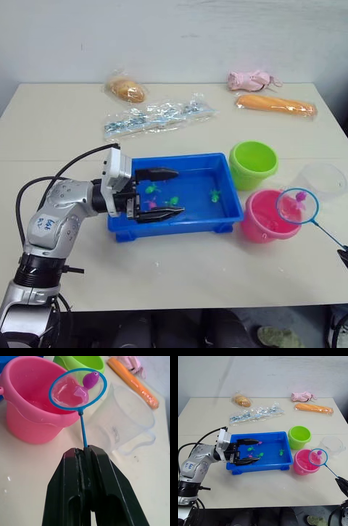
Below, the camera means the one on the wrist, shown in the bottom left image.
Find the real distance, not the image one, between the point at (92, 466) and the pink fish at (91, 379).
13.7 cm.
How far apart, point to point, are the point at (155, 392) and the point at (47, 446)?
67.7 cm.
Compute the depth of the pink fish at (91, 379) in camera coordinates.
17.3 cm.
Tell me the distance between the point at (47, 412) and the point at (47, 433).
4.1 cm.
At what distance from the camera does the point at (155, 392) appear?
70.2 cm.
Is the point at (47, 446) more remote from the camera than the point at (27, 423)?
Yes.
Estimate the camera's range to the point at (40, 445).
21.6 cm.
